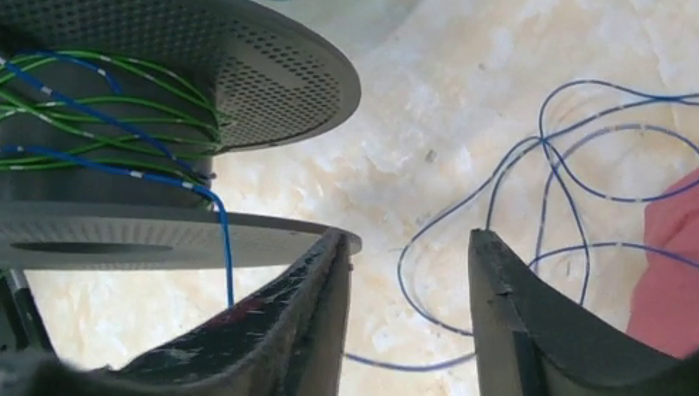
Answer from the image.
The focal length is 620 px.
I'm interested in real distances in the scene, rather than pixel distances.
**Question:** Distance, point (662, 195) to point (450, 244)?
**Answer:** 12.2 cm

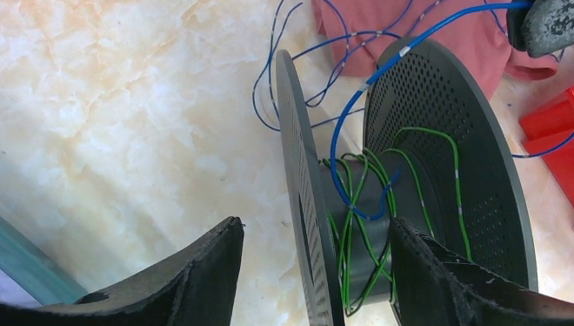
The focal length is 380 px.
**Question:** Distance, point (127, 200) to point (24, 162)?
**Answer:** 8.5 cm

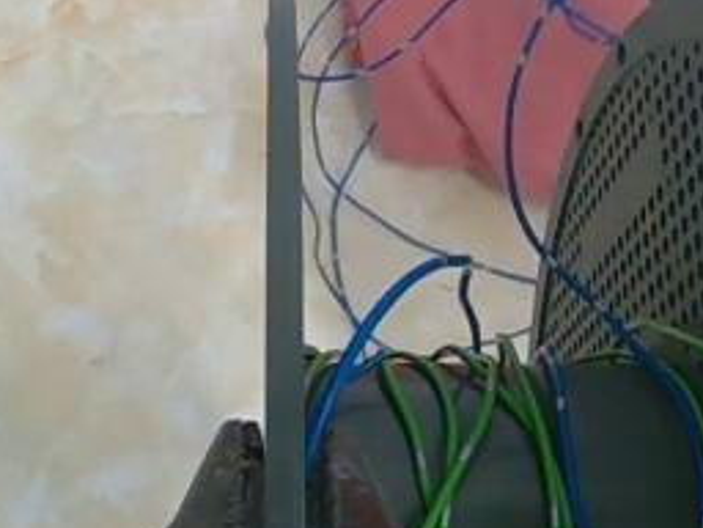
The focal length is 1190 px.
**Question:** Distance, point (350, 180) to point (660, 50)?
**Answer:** 26.1 cm

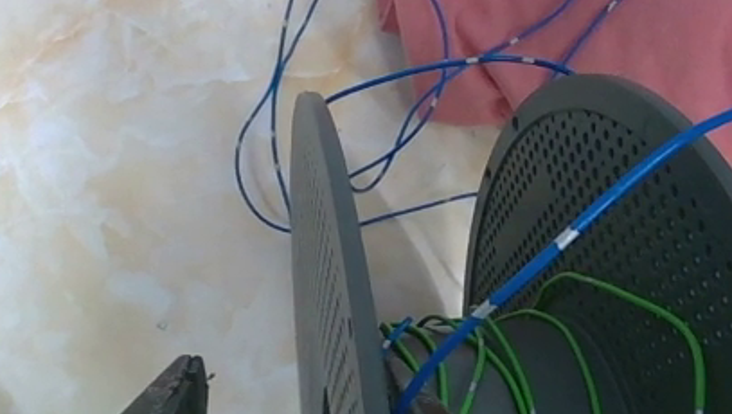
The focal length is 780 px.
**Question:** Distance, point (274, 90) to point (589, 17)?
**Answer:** 12.0 cm

